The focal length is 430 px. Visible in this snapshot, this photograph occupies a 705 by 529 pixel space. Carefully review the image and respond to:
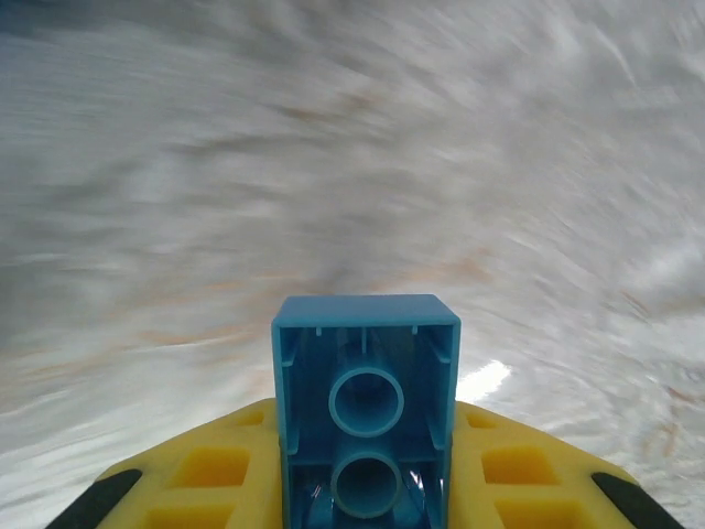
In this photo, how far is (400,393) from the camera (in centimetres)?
7.2

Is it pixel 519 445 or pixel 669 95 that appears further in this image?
pixel 669 95

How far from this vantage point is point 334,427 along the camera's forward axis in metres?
0.078

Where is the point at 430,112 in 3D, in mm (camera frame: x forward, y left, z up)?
(171, -29, 60)

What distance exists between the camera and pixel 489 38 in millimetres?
170

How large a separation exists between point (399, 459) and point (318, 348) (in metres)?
0.024

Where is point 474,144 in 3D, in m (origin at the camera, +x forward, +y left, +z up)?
(0.173, -0.047, 0.048)

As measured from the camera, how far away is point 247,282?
0.172 meters

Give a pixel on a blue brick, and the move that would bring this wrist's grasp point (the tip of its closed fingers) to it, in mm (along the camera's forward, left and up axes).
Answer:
(366, 402), offset (-14, 0, 10)

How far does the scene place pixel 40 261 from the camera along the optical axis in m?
0.167

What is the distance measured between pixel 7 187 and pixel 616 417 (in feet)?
0.867

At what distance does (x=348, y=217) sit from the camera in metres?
0.172

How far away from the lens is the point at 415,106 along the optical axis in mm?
170

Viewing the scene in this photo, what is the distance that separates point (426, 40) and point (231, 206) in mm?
101

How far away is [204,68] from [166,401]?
132mm

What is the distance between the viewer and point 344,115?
0.169m
